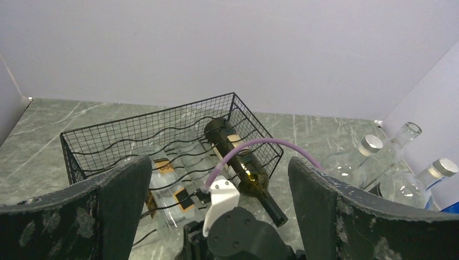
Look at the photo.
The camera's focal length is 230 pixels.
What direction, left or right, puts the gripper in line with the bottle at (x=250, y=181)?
Right
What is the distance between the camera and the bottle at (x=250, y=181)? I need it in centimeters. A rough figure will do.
Around 51 centimeters
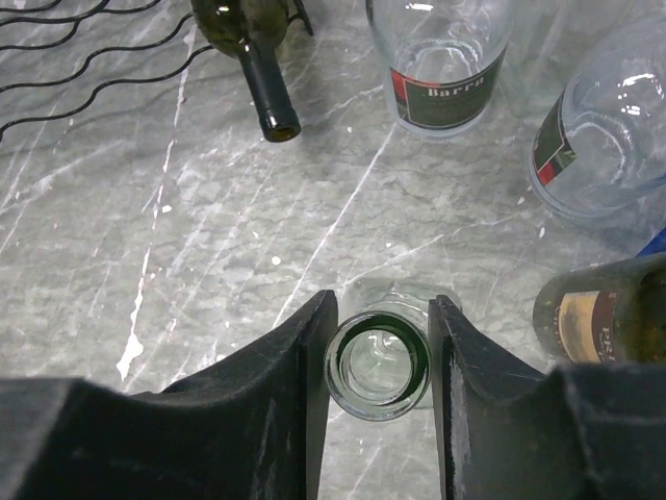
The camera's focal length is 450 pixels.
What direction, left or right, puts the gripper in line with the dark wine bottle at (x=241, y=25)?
Left
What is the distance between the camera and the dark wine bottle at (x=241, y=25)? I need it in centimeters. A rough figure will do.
Around 35 centimeters
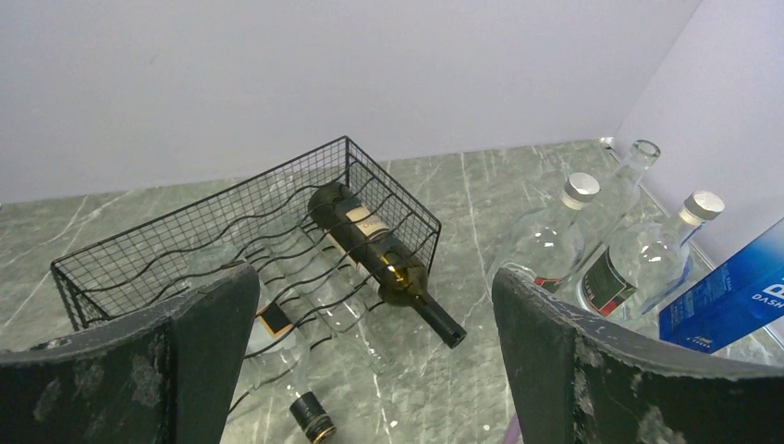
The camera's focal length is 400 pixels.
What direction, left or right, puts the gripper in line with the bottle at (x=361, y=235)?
Left
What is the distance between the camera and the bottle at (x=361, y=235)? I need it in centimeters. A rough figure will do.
Around 54 centimeters
